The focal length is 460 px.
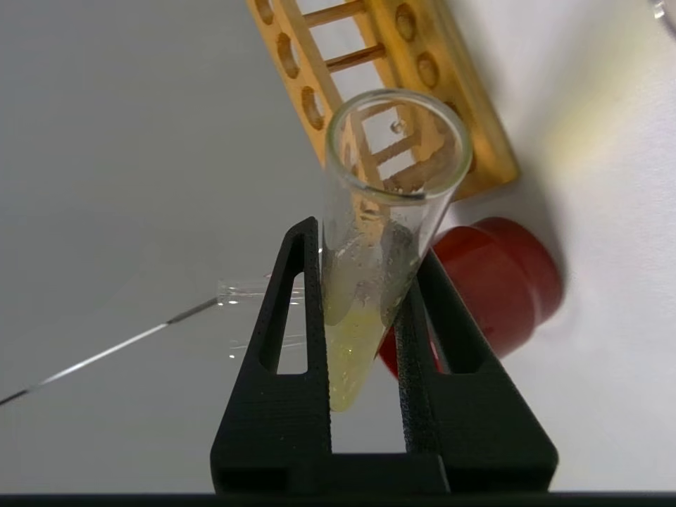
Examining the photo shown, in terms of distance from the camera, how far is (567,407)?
29.6 centimetres

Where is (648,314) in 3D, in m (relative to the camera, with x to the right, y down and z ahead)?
(0.144, 0.028, 0.218)

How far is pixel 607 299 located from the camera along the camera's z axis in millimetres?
234

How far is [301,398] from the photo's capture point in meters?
0.08

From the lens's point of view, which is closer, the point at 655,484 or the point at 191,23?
the point at 655,484

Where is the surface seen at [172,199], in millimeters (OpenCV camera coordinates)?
(-147, -48, 395)

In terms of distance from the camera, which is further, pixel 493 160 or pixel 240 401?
pixel 493 160

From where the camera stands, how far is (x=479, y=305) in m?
0.23

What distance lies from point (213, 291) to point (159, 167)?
0.12 metres

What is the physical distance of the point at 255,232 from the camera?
16.38 inches

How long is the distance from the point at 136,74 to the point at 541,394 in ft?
1.35

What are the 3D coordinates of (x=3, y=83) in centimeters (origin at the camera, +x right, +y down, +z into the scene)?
(-27.7, -14.1, 35.8)

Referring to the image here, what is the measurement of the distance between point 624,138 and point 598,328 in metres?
0.10

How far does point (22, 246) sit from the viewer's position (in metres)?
0.36

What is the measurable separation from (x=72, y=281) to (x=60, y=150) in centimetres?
11.1

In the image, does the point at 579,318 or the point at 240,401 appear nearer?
the point at 240,401

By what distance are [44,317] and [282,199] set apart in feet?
0.74

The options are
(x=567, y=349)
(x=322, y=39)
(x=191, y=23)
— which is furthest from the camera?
(x=191, y=23)

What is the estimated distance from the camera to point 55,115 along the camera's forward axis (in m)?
0.37

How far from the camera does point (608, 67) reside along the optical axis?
184 mm

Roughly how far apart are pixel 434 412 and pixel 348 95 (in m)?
0.33

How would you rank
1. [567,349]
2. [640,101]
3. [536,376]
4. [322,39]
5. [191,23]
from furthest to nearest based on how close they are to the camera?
[191,23] > [322,39] > [536,376] > [567,349] > [640,101]

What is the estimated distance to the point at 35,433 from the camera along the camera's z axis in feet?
1.16
